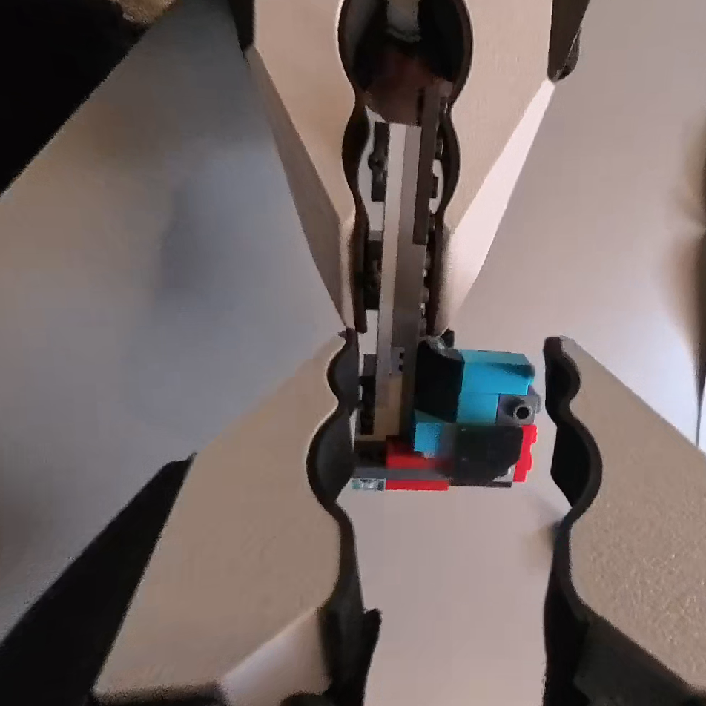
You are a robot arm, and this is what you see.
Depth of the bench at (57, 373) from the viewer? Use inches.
7.2 inches
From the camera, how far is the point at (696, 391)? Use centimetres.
28.3 centimetres
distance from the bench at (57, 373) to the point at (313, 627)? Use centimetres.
13.9 centimetres
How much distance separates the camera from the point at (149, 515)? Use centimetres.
8.7 centimetres
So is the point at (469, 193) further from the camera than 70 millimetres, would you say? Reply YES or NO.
YES
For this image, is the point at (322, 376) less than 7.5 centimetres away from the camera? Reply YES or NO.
NO
